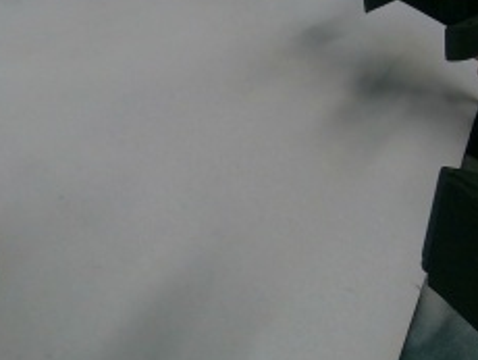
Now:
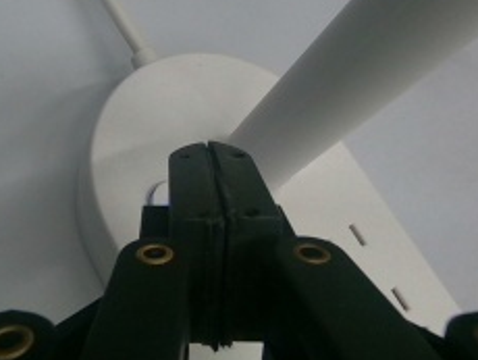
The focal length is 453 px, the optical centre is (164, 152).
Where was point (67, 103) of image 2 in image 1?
out of view
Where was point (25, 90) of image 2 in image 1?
out of view
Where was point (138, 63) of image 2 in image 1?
out of view
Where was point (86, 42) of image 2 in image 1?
out of view
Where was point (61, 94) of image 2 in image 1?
out of view
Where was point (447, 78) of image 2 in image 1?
out of view
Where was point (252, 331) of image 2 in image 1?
on the gripper
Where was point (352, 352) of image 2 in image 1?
on the gripper
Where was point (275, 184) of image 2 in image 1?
out of view
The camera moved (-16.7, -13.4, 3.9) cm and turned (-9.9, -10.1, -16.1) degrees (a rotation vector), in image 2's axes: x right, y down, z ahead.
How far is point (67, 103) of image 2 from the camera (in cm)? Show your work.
In image 1: out of view, so can't triangulate
Depth by eye ~ 17.8 cm
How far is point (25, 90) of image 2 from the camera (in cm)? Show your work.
In image 1: out of view, so can't triangulate
Depth by eye ~ 17.4 cm
